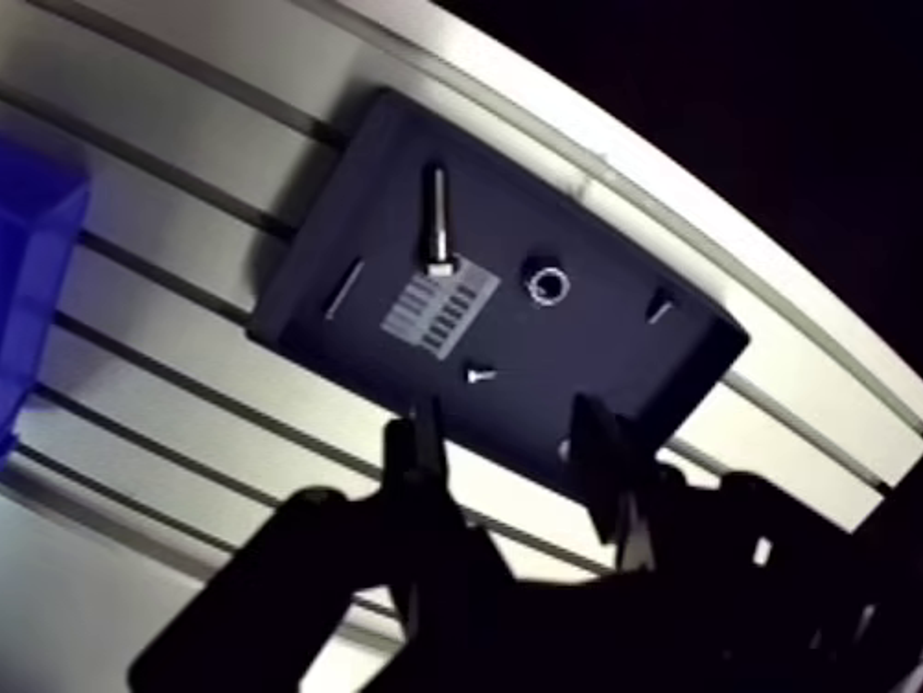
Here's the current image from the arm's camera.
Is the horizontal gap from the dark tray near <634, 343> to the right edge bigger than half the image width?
no
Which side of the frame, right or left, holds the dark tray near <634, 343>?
right
